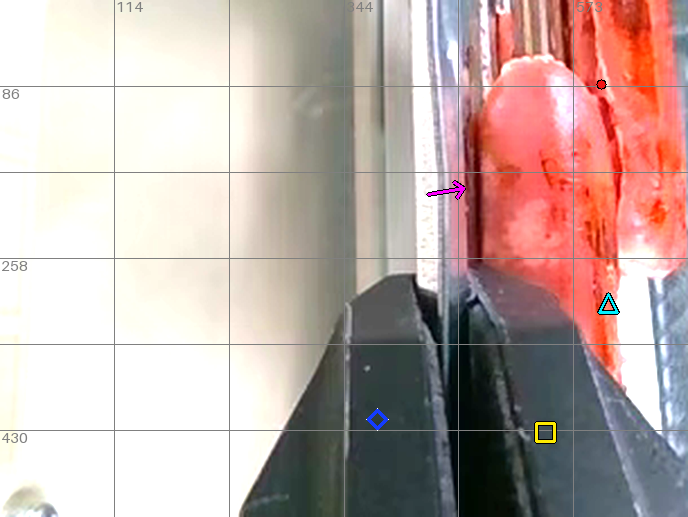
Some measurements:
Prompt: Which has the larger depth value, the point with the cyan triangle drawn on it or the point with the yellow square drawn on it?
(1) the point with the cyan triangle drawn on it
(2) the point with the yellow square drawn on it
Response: (1) the point with the cyan triangle drawn on it

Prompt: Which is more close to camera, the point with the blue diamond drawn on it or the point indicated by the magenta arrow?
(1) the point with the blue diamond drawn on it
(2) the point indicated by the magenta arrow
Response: (1) the point with the blue diamond drawn on it

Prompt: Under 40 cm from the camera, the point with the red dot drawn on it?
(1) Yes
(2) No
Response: (1) Yes

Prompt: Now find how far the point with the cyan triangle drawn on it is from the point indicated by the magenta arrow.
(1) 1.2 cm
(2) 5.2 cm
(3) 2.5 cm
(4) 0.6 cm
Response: (3) 2.5 cm

